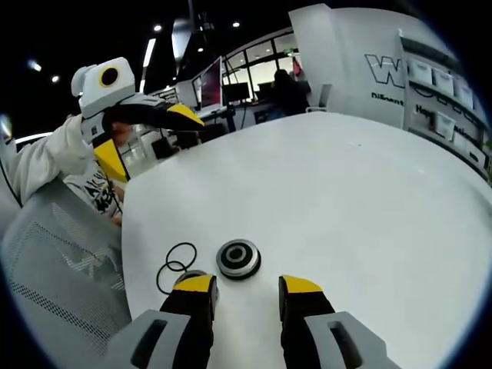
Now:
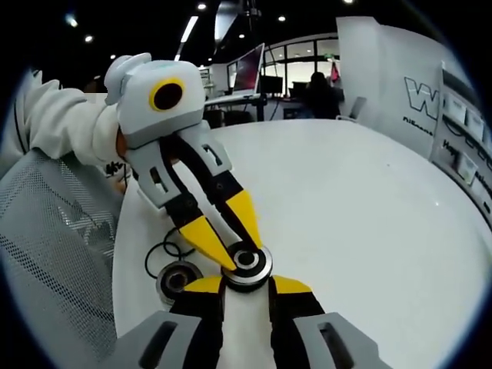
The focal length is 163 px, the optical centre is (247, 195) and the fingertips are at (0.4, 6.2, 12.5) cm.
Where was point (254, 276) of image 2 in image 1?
[244, 266]
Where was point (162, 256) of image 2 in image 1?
[170, 274]
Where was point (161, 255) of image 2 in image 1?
[168, 274]
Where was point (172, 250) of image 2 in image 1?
[176, 267]
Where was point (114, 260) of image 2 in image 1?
[126, 286]
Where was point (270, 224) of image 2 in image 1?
[256, 222]
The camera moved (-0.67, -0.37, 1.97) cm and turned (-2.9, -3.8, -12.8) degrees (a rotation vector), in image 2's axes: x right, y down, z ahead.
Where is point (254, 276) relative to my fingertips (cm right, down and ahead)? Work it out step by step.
Same point in image 1: (244, 266)
Lens distortion: too large to triangulate
Depth ≈ 11.2 cm
Right of the camera ≈ 0.5 cm
Down from the camera ≈ 6.0 cm
From the fingertips = (right, down, depth) - fingertips = (0.5, 6.0, 11.2) - (0.4, 6.2, 12.5) = (0.1, -0.2, -1.3) cm
Is that point where the fingertips would close? yes
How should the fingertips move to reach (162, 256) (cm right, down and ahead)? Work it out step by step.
Same point in image 1: (170, 274)
Lens distortion: too large to triangulate
Depth ≈ 14.4 cm
Right of the camera ≈ -8.8 cm
Down from the camera ≈ 6.3 cm
From the fingertips = (right, down, depth) - fingertips = (-8.8, 6.3, 14.4) - (0.4, 6.2, 12.5) = (-9.2, 0.1, 1.9) cm
Is that point where the fingertips would close? no
